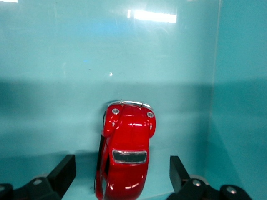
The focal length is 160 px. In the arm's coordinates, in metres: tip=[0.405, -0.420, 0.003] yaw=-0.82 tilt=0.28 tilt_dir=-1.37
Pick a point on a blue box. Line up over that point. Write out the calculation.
Blue box: pixel (50, 62)
Where the gripper would land: (123, 159)
Gap right in the image ≈ -0.056 m
Gap up in the image ≈ 0.096 m
Image right, in the arm's axes = (cos(yaw), sin(yaw)) = (cos(-0.82), sin(-0.82)) = (0.682, -0.731)
Image up, in the arm's axes = (-sin(yaw), cos(yaw)) = (0.731, 0.682)
Move = gap right × image right + gap up × image up = -0.056 × (0.682, -0.731) + 0.096 × (0.731, 0.682) = (0.032, 0.106) m
Goal = tip + move = (0.405, -0.420) + (0.032, 0.106) = (0.437, -0.314) m
Length of the move = √(0.032² + 0.106²) = 0.111 m
Lined up before the move (within 0.02 m)? 0.111 ≥ 0.02, so no
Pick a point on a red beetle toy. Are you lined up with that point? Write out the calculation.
Red beetle toy: pixel (127, 150)
Where the gripper would land: (123, 159)
Gap right in the image ≈ -0.001 m
Gap up in the image ≈ 0.027 m
Image right, in the arm's axes = (cos(yaw), sin(yaw)) = (cos(-0.82), sin(-0.82)) = (0.682, -0.731)
Image up, in the arm's axes = (-sin(yaw), cos(yaw)) = (0.731, 0.682)
Move = gap right × image right + gap up × image up = -0.001 × (0.682, -0.731) + 0.027 × (0.731, 0.682) = (0.019, 0.019) m
Goal = tip + move = (0.405, -0.420) + (0.019, 0.019) = (0.424, -0.401) m
Length of the move = √(0.019² + 0.019²) = 0.027 m
Lined up (within 0.02 m)? 0.027 ≥ 0.02, so no
